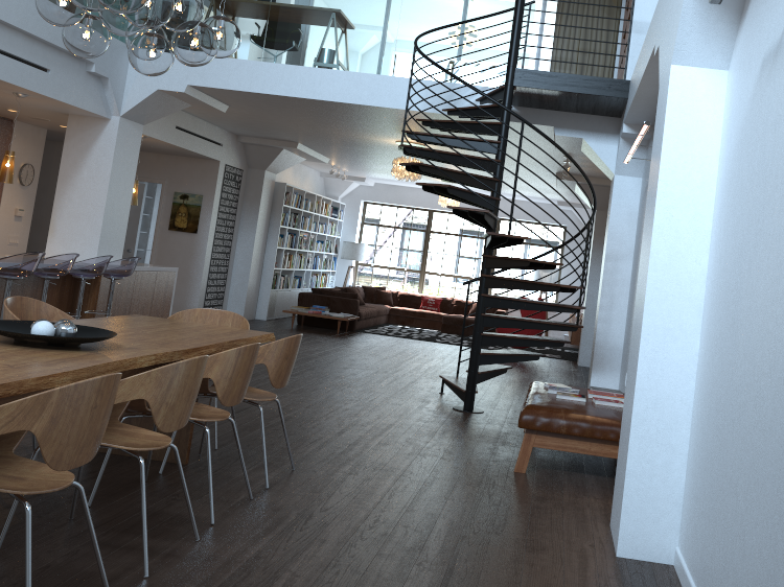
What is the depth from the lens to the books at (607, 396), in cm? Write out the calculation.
Edges: (587, 395), (624, 399)
True size across the line of sight ≈ 29.3 cm
Apparent size = √((624 − 587)² + (399 − 395)²) = 37 px
Focal length ≈ 930 px
Depth = focal length × true size / apparent size = 930 × 29.3 / 37 = 736.5 cm
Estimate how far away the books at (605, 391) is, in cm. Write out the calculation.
Edges: (587, 391), (623, 393)
True size across the line of sight ≈ 29.7 cm
Apparent size = √((623 − 587)² + (393 − 391)²) = 36 px
Depth = focal length × true size / apparent size = 930 × 29.7 / 36 = 767.2 cm
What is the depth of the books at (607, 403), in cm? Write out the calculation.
Edges: (592, 401), (623, 404)
True size across the line of sight ≈ 23.4 cm
Apparent size = √((623 − 592)² + (404 − 401)²) = 31 px
Depth = focal length × true size / apparent size = 930 × 23.4 / 31 = 702.0 cm
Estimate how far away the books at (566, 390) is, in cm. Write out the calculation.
Edges: (547, 389), (579, 390)
True size across the line of sight ≈ 25.4 cm
Apparent size = √((579 − 547)² + (390 − 389)²) = 32 px
Depth = focal length × true size / apparent size = 930 × 25.4 / 32 = 738.2 cm
